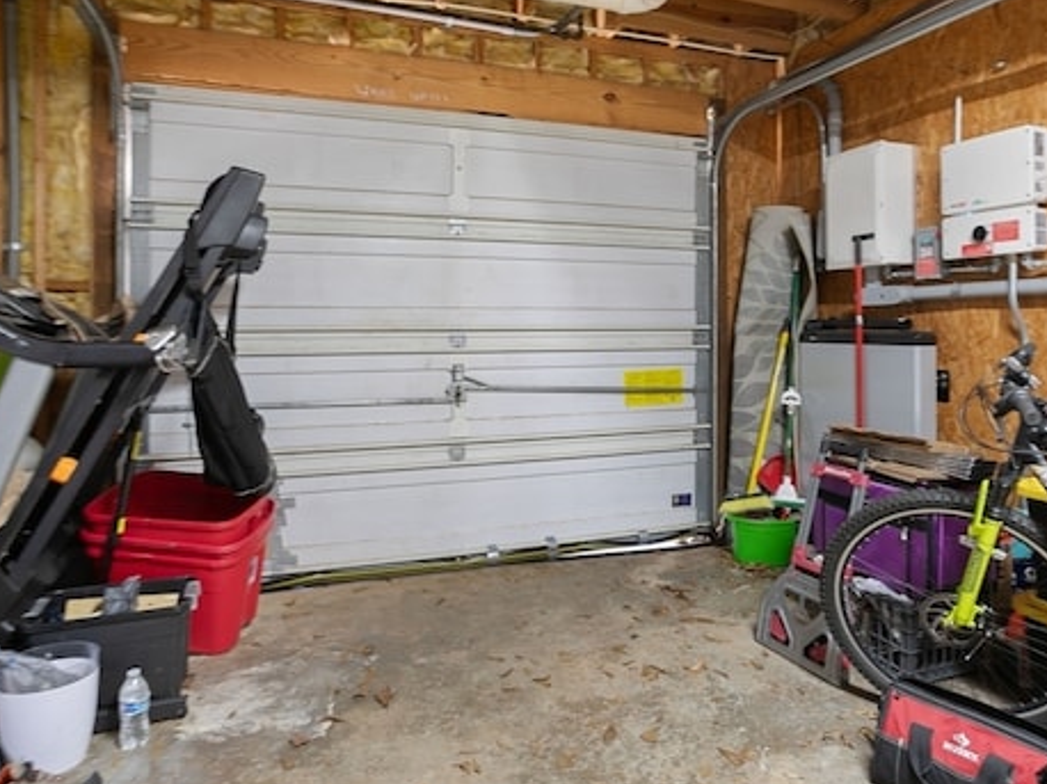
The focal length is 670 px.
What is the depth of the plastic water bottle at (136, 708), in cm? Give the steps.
Endpoints: (134, 667), (132, 750)
Real size ≈ 26.3 cm
Apparent size = sqrt((134 - 132)^2 + (750 - 667)^2) = 83 px
Depth = focal length * real size / apparent size = 670 * 26.3 / 83 = 212.3 cm
